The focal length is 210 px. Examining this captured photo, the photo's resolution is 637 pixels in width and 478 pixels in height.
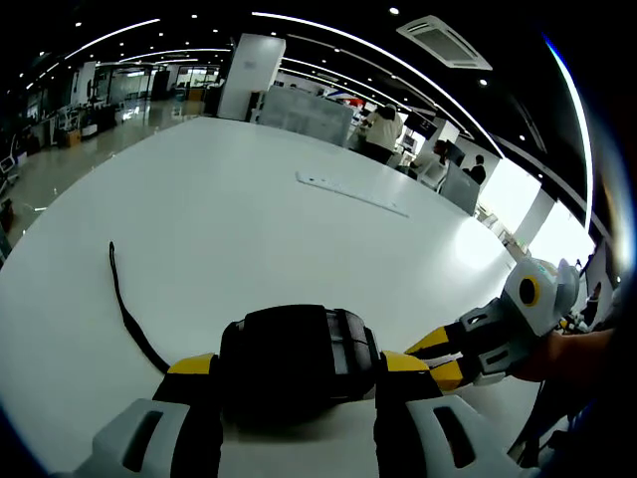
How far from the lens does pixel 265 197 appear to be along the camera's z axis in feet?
1.045

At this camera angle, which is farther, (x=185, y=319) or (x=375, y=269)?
(x=375, y=269)

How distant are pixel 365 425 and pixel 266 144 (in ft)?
2.130

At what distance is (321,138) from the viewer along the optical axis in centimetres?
94.7

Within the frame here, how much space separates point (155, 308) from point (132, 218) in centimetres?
13.7

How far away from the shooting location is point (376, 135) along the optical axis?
2664 mm

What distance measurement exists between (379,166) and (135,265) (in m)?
0.972

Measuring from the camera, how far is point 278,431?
105 mm

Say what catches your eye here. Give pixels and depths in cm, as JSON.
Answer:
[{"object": "thin black strap", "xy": [133, 327], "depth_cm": 11.6}, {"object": "case", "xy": [300, 349], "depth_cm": 7.7}]

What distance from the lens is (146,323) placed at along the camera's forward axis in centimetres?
12.6

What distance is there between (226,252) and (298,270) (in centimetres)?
7.9

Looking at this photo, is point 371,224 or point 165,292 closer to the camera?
point 165,292

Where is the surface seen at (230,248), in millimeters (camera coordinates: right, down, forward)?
(-82, -5, 218)

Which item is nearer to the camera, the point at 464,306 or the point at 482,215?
the point at 464,306

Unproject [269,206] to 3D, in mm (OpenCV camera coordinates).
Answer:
(-56, -68, 303)

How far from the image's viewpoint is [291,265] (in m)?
0.230

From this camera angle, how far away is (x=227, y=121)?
2.260 feet

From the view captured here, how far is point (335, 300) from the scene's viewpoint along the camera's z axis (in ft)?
0.701
